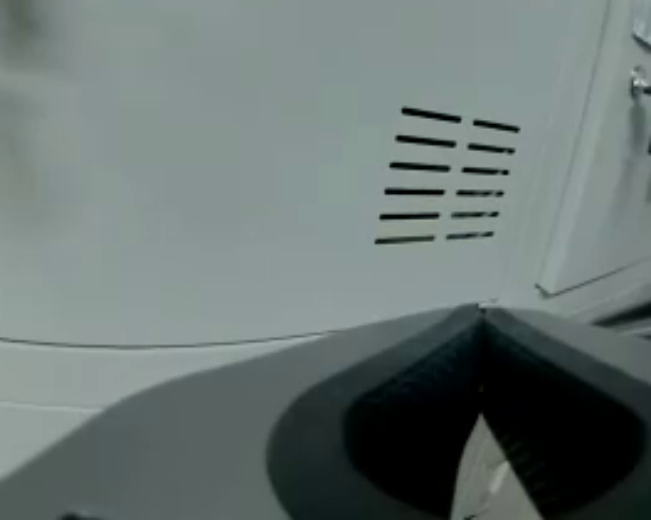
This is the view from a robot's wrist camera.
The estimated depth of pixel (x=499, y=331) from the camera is 10 centimetres.
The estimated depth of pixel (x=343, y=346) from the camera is 10 centimetres.
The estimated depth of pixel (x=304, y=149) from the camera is 13 centimetres.
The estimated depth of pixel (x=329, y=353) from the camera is 9 centimetres.
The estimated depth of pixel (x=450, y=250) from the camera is 17 centimetres.
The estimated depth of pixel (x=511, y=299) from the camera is 21 centimetres.
